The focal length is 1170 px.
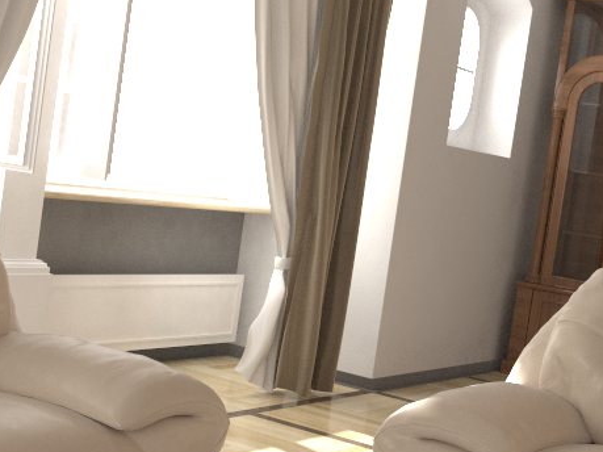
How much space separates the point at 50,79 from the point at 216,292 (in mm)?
1748

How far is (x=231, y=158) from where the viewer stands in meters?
6.07

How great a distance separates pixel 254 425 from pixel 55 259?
117 cm

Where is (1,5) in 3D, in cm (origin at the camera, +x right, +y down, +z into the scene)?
(-93, -68, 369)

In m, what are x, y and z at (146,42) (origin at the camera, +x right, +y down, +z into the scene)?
(-0.72, -0.85, 5.49)

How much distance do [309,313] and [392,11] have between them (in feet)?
5.14

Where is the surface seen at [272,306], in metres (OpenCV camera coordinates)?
(-0.13, 0.36, 5.17)

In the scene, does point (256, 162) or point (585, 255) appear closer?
point (256, 162)

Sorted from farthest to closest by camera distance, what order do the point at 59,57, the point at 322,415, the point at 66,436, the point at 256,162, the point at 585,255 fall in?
the point at 585,255 > the point at 256,162 > the point at 322,415 > the point at 59,57 > the point at 66,436

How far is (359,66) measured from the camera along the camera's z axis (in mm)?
5353

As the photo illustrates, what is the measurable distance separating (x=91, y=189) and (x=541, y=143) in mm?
2968

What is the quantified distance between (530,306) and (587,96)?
1252mm

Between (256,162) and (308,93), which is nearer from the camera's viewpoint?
(308,93)

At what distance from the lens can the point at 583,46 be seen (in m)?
6.61

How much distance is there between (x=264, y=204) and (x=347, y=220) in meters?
0.74

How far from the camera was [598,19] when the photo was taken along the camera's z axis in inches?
258

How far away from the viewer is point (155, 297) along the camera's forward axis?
17.9ft

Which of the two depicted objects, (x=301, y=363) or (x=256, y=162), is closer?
(x=301, y=363)

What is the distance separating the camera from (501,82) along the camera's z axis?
6640 millimetres

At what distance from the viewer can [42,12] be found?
4.10 metres

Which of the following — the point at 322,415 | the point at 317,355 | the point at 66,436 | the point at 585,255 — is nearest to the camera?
the point at 66,436

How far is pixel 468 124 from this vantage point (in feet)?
21.8

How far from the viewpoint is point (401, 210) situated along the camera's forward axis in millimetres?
5643
